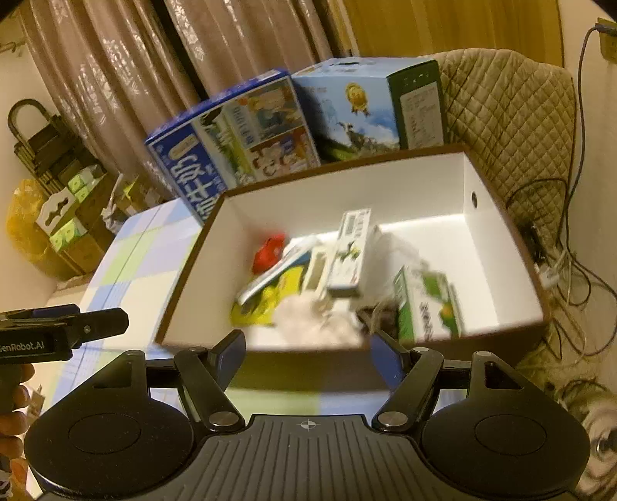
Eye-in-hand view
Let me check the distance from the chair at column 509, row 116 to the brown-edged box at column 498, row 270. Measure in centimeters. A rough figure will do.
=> 43 centimeters
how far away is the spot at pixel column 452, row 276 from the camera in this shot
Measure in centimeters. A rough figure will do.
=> 33 centimeters
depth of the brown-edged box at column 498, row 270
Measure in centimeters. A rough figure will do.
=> 26 centimeters
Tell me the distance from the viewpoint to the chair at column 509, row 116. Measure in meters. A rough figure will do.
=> 0.44 meters
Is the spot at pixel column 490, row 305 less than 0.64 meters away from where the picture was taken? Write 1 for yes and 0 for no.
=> 1
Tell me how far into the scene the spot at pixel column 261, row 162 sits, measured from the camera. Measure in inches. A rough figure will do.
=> 20 inches
